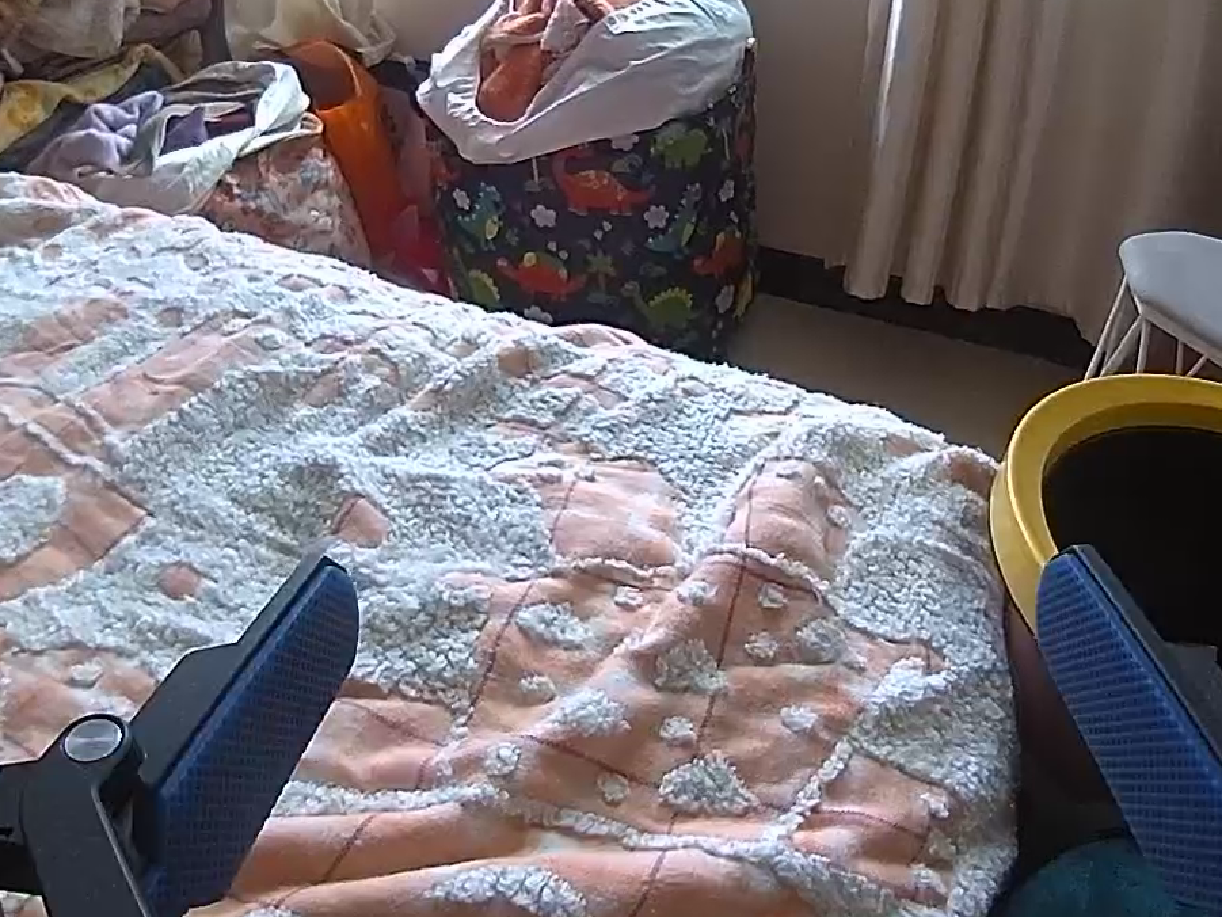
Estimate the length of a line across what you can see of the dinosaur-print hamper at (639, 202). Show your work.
Real size ≈ 50.1 cm
Edge pixels: (438, 205), (755, 201)
Size in the image = √((755 − 438)² + (205 − 201)²) = 317 px
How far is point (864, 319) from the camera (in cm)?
152.5
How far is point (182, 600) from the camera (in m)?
0.231
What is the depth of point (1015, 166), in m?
1.259
